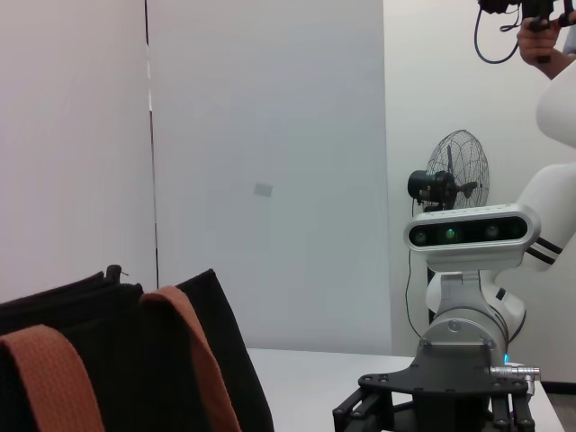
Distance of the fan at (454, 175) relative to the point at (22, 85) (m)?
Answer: 2.04 m.
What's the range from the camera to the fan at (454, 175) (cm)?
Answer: 239 cm.
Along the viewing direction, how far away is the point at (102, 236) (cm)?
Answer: 79 cm.
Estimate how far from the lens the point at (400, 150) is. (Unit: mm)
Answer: 2458 mm.
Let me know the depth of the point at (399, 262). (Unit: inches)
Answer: 100 in.
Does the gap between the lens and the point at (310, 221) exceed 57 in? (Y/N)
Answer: N.
